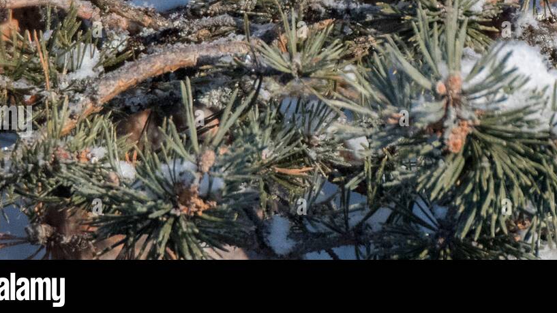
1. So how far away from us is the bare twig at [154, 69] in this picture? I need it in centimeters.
70.7 centimeters.
